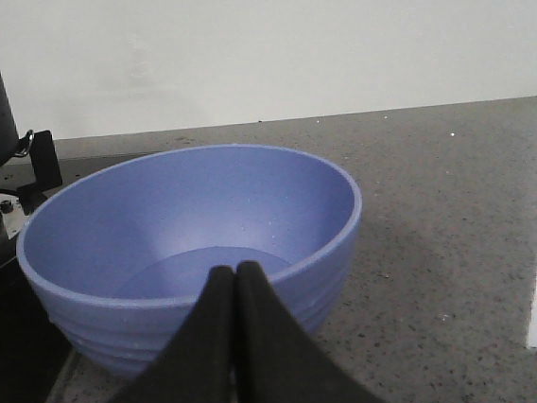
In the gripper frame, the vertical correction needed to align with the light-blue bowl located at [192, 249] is 7.2 centimetres down.
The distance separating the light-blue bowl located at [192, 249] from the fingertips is 16.7 centimetres.
